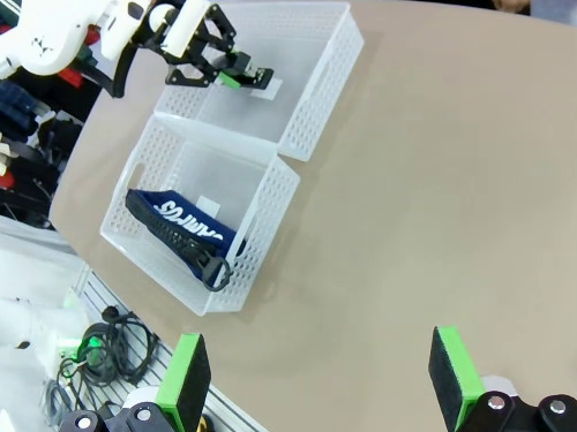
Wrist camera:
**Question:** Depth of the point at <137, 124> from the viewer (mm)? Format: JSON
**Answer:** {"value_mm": 807}

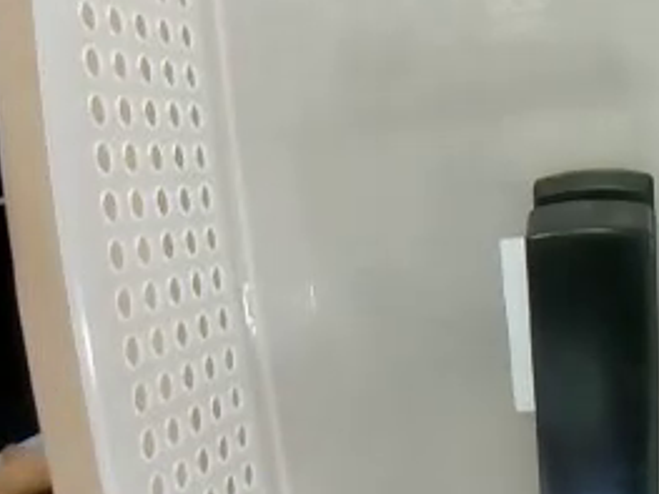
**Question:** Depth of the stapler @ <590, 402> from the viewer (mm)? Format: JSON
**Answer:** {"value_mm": 198}

